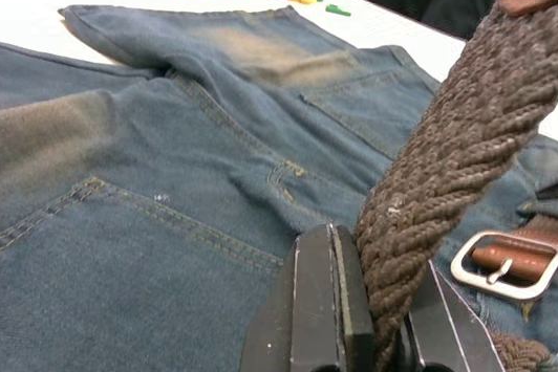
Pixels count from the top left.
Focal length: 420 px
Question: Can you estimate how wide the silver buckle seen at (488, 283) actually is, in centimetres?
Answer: About 4.7 centimetres.

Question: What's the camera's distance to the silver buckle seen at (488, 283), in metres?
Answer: About 0.196 metres.

